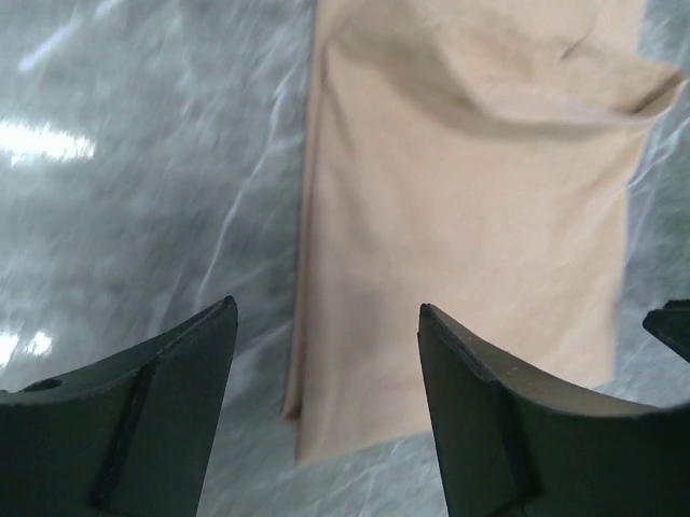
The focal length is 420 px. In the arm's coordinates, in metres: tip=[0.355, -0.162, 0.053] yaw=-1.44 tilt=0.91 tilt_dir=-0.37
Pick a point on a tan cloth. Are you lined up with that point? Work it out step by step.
Tan cloth: at (449, 121)
Going straight down, the gripper lands at: (280, 291)
Gap right in the image ≈ 0.086 m
Gap up in the image ≈ 0.080 m
Image right, in the arm's axes = (cos(yaw), sin(yaw)) = (cos(-1.44), sin(-1.44)) = (0.130, -0.991)
Image up, in the arm's axes = (-sin(yaw), cos(yaw)) = (0.991, 0.130)
Move = gap right × image right + gap up × image up = 0.086 × (0.130, -0.991) + 0.080 × (0.991, 0.130) = (0.090, -0.075) m
Target = tip + move = (0.355, -0.162) + (0.090, -0.075) = (0.445, -0.237) m
Distance to move = √(0.090² + (-0.075)²) = 0.117 m
Lined up (within 0.02 m)? 0.117 ≥ 0.02, so no
